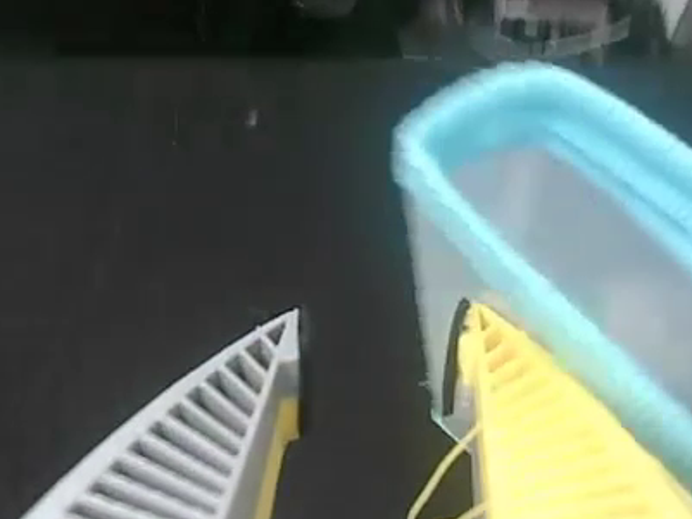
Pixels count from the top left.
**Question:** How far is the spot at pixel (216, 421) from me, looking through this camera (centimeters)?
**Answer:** 11.6 cm

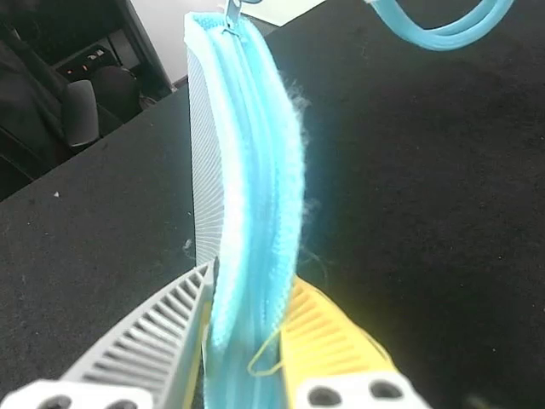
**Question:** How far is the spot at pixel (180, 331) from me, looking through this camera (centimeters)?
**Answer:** 9.8 cm

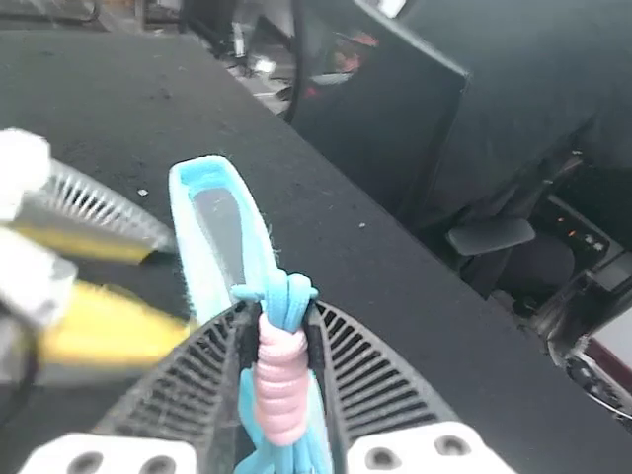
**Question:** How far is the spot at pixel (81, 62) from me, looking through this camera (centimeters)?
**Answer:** 55.6 cm

